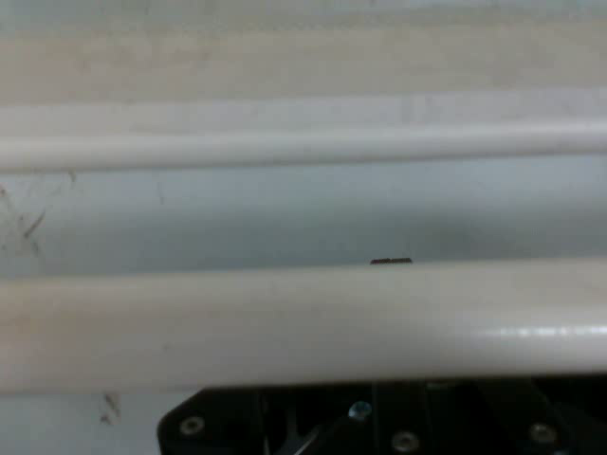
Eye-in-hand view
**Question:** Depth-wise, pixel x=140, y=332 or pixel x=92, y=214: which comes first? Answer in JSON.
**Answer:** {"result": "pixel x=140, y=332"}

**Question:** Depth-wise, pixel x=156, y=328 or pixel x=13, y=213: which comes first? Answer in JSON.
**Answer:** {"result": "pixel x=156, y=328"}

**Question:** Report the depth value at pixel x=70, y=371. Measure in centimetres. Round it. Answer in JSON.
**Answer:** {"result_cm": 10}

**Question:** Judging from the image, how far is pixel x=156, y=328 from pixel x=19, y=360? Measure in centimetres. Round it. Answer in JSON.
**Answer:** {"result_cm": 2}

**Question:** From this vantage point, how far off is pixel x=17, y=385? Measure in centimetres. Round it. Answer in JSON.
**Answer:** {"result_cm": 10}

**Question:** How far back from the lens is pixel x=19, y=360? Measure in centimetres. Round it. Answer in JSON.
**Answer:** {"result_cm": 9}

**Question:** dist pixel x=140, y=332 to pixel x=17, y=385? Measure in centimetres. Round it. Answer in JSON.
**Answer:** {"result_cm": 2}

